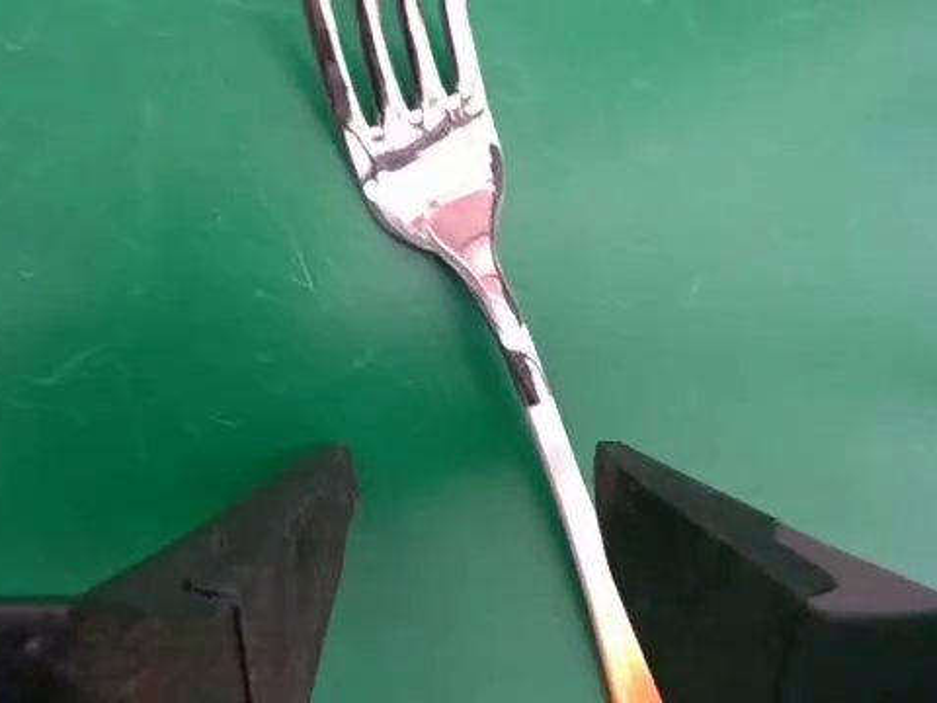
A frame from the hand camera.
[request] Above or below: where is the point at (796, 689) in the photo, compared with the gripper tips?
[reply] below
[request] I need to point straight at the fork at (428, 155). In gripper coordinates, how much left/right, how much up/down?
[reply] left by 8mm, up by 51mm
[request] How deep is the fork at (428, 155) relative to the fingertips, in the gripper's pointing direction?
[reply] 14mm
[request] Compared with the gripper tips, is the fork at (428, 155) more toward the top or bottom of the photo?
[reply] top
